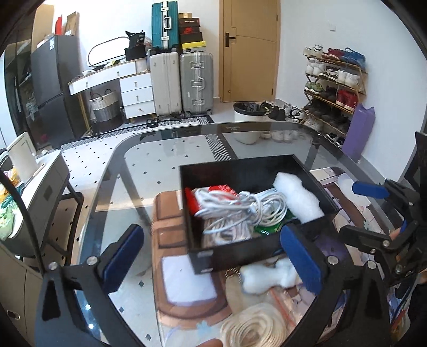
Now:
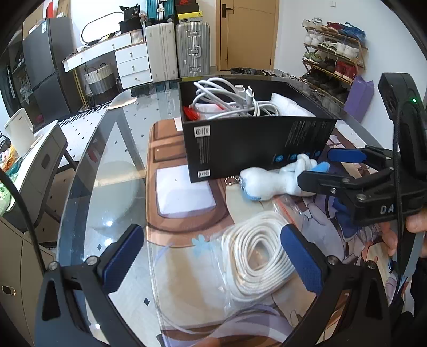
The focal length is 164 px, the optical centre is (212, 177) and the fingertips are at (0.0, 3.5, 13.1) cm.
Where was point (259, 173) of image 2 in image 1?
[257, 271]
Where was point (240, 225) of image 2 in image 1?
[237, 318]
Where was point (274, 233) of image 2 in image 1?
[265, 323]
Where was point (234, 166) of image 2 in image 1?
[235, 262]
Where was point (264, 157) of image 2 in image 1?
[263, 251]
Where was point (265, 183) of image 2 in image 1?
[261, 281]
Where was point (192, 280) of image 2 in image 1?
out of view
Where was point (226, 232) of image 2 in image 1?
[225, 323]
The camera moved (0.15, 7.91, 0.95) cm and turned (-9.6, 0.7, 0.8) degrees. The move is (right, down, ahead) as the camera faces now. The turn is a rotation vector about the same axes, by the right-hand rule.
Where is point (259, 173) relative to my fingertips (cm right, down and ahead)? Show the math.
In image 1: (257, 271)
Lens distortion: too large to triangulate
Estimated depth ≈ 15.8 cm
Right of the camera ≈ 4.7 cm
Down from the camera ≈ -0.4 cm
From the fingertips = (right, down, depth) − fingertips = (4.7, -0.4, 15.8) − (0.0, 3.5, 13.1) = (4.7, -3.9, 2.7) cm
If I closed now, would that point be between the fingertips? no
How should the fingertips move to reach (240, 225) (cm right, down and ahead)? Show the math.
In image 1: (237, 318)
Lens distortion: too large to triangulate
Estimated depth ≈ 12.6 cm
Right of the camera ≈ 2.3 cm
Down from the camera ≈ 3.8 cm
From the fingertips = (right, down, depth) − fingertips = (2.3, 3.8, 12.6) − (0.0, 3.5, 13.1) = (2.3, 0.3, -0.5) cm
If I closed now, would that point be between the fingertips? maybe
